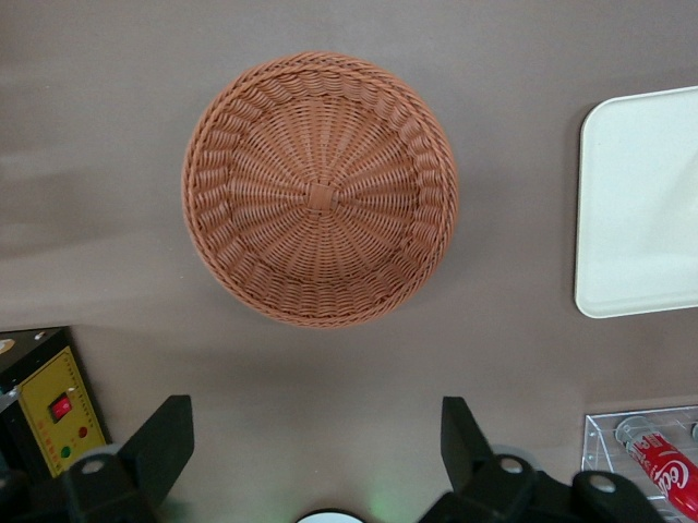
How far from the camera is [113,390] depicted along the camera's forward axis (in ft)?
1.96

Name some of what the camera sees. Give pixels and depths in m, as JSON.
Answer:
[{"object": "yellow-faced box", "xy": [61, 409], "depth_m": 0.535}, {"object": "tray", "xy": [642, 208], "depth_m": 0.499}, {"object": "basket", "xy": [320, 202], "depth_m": 0.488}]

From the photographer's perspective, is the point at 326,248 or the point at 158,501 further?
the point at 326,248

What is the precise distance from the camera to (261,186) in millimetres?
486

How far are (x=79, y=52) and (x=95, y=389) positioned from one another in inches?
17.16

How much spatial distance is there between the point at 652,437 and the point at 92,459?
0.68 m

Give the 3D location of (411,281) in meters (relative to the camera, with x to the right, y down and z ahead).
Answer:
(0.067, 0.016, 0.474)

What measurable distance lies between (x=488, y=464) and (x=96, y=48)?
0.54 m

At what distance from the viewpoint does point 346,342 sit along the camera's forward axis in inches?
22.27

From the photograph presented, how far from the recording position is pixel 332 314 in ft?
1.64

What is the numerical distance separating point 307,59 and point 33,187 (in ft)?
1.21

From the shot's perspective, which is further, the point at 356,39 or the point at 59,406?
the point at 59,406

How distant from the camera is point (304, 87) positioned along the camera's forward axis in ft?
1.42

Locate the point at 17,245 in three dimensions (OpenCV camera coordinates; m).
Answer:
(-0.418, -0.027, 0.526)

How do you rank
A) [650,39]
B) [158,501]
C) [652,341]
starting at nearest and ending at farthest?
[158,501]
[650,39]
[652,341]

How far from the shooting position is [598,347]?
1.846 feet

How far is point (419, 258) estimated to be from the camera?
18.72 inches

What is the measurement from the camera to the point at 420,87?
1.504 feet
